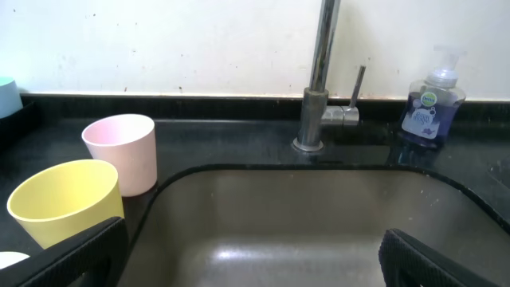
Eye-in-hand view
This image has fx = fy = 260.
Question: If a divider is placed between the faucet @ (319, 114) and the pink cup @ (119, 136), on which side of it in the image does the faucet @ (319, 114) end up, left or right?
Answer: right

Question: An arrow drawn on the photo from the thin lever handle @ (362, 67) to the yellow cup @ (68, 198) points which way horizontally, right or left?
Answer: left

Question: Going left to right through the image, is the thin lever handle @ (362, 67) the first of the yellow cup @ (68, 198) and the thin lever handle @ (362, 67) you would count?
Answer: no

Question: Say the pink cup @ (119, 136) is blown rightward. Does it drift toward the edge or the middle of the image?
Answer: the middle

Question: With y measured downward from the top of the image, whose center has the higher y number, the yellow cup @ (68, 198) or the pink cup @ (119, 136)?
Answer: the yellow cup

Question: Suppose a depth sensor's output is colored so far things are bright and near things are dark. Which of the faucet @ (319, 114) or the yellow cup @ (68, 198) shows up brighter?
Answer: the faucet

